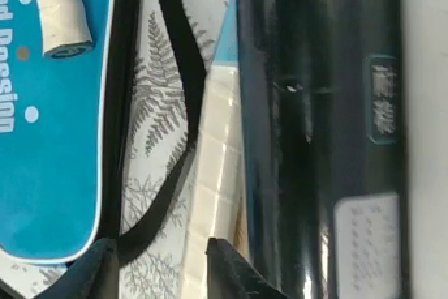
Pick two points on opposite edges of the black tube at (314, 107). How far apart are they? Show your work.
Actual size ≈ 6.4 cm
Opposite edges: (242, 110), (401, 104)
Size in pixels = √((401 - 242)² + (110 - 104)²) = 159 px
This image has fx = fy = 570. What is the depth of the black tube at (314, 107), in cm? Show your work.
Depth = focal length × actual size / size in pixels = 570 × 6.4 / 159 = 22.9 cm
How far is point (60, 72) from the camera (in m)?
0.35
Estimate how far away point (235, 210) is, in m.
0.29
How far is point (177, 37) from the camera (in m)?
0.32
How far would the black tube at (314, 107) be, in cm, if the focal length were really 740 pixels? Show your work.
Depth = focal length × actual size / size in pixels = 740 × 6.4 / 159 = 29.8 cm
